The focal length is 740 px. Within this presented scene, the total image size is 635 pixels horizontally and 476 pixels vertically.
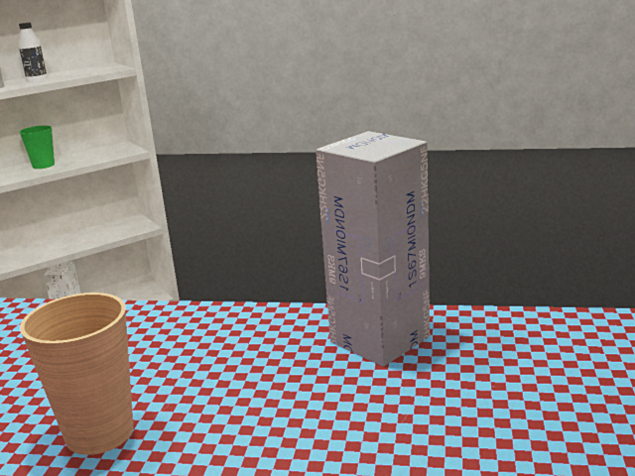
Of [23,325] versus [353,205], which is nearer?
[23,325]

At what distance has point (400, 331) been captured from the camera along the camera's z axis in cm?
66.7

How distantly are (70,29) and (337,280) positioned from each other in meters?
1.646

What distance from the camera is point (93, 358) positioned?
21.17 inches

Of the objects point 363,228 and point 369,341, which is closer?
point 363,228

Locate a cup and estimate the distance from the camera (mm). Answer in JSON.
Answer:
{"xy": [83, 368], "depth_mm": 537}

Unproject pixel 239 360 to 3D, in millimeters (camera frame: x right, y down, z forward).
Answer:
(-73, 114, 689)

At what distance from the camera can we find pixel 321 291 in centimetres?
227.4

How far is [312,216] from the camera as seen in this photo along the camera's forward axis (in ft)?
9.389

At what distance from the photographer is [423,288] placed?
676mm

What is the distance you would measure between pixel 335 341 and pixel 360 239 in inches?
4.78

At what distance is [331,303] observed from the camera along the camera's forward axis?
68.6 cm

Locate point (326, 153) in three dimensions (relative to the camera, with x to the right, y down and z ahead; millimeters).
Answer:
(8, -71, 624)

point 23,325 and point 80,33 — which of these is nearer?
point 23,325

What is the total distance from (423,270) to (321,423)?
16.9 cm

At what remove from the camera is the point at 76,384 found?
0.542m

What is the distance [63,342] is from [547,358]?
0.408m

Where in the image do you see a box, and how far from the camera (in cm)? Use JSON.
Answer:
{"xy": [375, 243], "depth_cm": 61.7}

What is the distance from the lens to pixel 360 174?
0.603 metres
